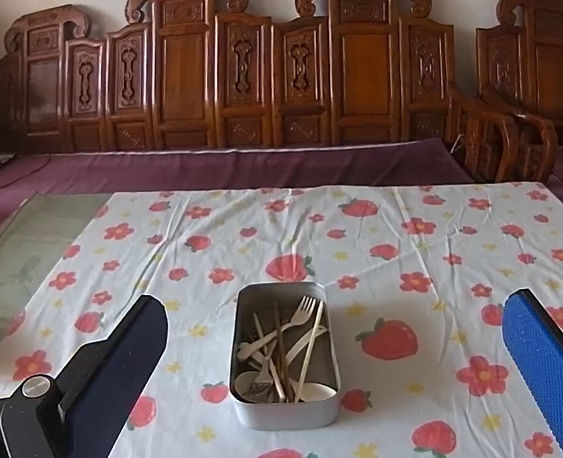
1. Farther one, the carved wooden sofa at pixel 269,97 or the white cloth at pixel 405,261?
carved wooden sofa
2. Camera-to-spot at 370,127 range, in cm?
152.8
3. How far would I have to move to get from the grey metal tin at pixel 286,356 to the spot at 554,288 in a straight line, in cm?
45.6
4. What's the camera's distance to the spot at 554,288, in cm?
59.0
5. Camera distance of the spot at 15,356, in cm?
53.2
